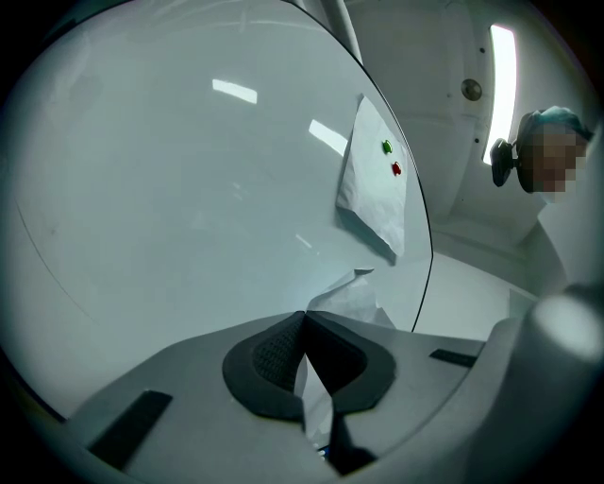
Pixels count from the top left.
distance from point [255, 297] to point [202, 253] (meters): 0.049
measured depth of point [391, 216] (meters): 0.222
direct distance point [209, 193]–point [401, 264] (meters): 0.353
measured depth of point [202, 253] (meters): 0.080
